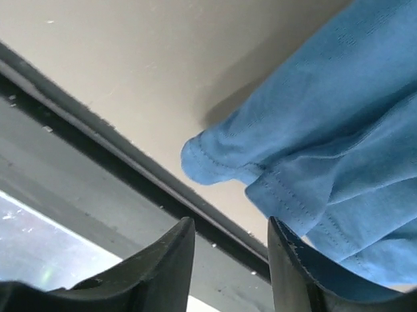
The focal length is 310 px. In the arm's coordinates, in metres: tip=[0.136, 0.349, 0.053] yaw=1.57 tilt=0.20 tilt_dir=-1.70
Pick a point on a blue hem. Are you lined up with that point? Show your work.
Blue hem: at (303, 198)
Spot straight below the gripper: (240, 183)
Error right in the image: about 0.031 m
Error up in the image: about 0.008 m, after correcting for the viewing angle (in raw pixels, the point is below the landing spot)
Image right, in the arm's axes = (cos(yaw), sin(yaw)) = (cos(1.57), sin(1.57)) = (0.001, 1.000)
Image up, in the arm's axes = (-sin(yaw), cos(yaw)) = (-1.000, 0.001)
Move = error right * image right + error up * image up = 0.031 * (0.001, 1.000) + 0.008 * (-1.000, 0.001) = (-0.008, 0.031) m
Goal = tip + move = (0.136, 0.349) + (-0.008, 0.031) = (0.128, 0.380) m
Length of the move = sqrt((-0.008)^2 + 0.031^2) = 0.032 m
Lined up (within 0.02 m)? 0.032 >= 0.02, so no
